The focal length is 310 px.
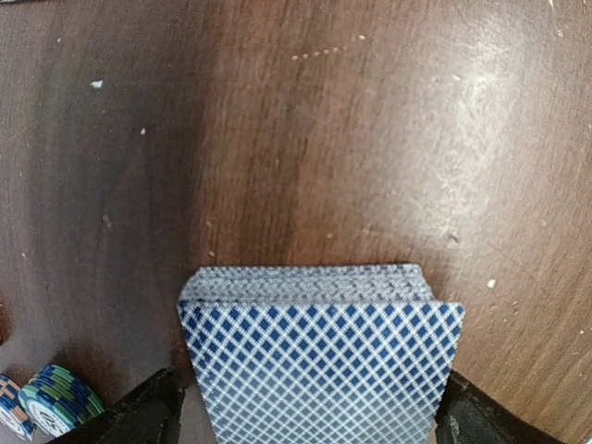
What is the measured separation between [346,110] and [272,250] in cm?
3.9

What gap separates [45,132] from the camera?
0.070 m

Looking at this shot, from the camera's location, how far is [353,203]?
0.075 meters

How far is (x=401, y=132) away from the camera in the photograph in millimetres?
69

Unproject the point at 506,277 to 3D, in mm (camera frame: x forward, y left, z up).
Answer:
(80, -61, -14)

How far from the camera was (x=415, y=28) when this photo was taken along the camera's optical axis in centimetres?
6.0

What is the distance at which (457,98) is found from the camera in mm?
65

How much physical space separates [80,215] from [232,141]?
5.4cm

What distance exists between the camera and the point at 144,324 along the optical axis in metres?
0.089

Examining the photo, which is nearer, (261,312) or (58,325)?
(261,312)

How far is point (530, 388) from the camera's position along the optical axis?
0.096 m

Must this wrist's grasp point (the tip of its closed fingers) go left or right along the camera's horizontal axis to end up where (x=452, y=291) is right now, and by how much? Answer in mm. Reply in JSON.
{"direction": "right", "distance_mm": 41}

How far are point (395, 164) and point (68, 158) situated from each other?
3.62 inches

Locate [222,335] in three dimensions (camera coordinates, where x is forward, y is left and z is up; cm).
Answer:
(6.8, 1.9, -2.4)

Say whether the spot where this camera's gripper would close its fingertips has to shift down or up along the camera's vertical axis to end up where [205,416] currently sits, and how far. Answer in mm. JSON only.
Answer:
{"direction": "down", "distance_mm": 19}

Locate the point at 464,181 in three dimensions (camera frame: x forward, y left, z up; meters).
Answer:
(0.072, -0.041, 0.013)

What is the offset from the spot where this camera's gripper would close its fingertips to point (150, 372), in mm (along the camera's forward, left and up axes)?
(4, 57, 1)

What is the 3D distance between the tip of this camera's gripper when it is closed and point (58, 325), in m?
0.100

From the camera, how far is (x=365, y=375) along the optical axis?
71mm

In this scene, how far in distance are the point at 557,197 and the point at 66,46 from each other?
15.2 centimetres

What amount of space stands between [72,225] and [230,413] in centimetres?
7.5

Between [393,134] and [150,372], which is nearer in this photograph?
[393,134]

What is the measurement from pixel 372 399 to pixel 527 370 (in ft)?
0.238

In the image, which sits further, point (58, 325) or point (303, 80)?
point (58, 325)

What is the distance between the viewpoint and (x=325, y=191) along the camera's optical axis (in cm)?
7.4
